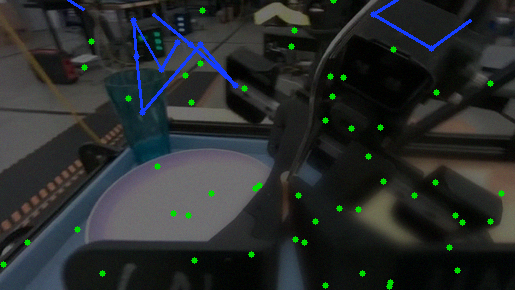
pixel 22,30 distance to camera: 153 inches
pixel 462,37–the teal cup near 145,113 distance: 15 inches
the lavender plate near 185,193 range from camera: 15 inches
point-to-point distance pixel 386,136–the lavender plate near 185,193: 12 inches
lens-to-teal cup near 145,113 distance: 16 inches
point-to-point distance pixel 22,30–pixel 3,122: 96 inches
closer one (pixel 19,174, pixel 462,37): pixel 462,37
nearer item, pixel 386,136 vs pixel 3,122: pixel 386,136
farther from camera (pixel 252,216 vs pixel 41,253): pixel 41,253
